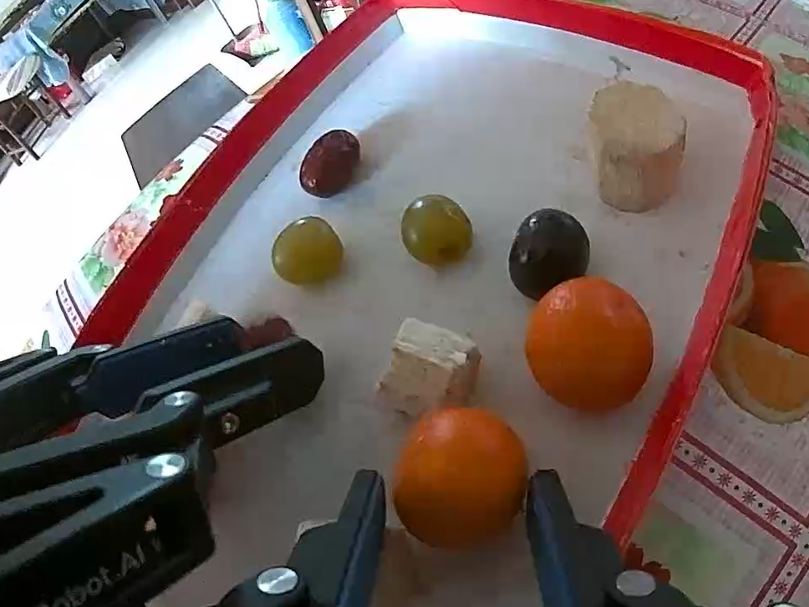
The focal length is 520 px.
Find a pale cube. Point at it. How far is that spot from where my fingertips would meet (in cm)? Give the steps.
Where the fingertips would meet: pixel (457, 500), depth ~ 12.9 cm
Pale cube: pixel (430, 368), depth ~ 13.6 cm
Ahead = object depth - fingertip depth = 13.6 - 12.9 = 0.7 cm
Right of the fingertips ~ -0.7 cm
Down from the fingertips ~ -3.4 cm
Total distance = sqrt(ahead**2 + right**2 + down**2) = sqrt(0.7**2 + (-0.7)**2 + (-3.4)**2) = 3.5 cm
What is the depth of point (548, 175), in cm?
18.2
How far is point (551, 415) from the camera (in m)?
0.14
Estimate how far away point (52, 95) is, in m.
2.25
